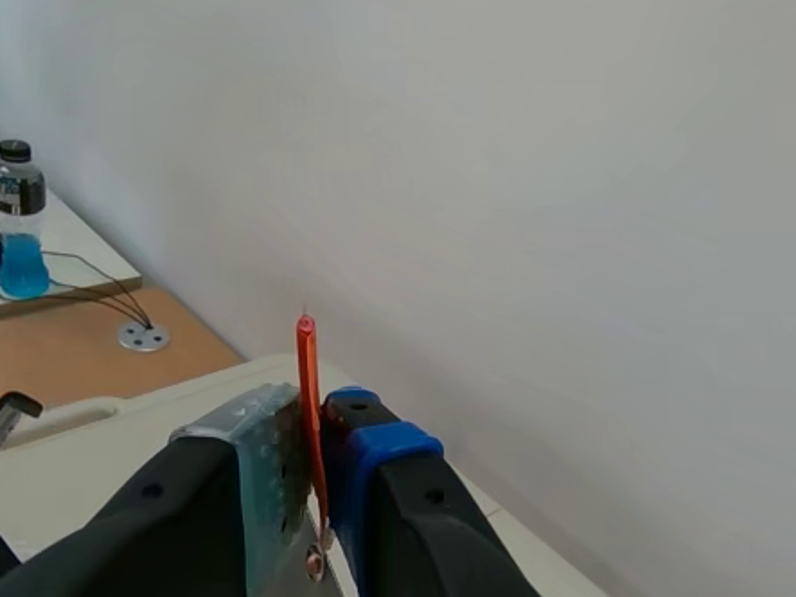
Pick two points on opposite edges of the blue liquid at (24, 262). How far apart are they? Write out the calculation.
Physical span ~ 9.1 cm
Edge pixels: (24, 234), (24, 297)
Span in pixels = 297 - 234 = 63 px
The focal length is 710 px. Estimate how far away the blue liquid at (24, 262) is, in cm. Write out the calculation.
Distance from the camera = focal length * physical span / span in pixels = 710 * 9.1 / 63 = 102.6 cm
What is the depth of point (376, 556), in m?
0.103
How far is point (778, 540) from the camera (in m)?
0.593
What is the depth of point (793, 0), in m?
0.472
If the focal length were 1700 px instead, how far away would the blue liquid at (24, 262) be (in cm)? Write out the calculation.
Distance from the camera = focal length * physical span / span in pixels = 1700 * 9.1 / 63 = 245.6 cm
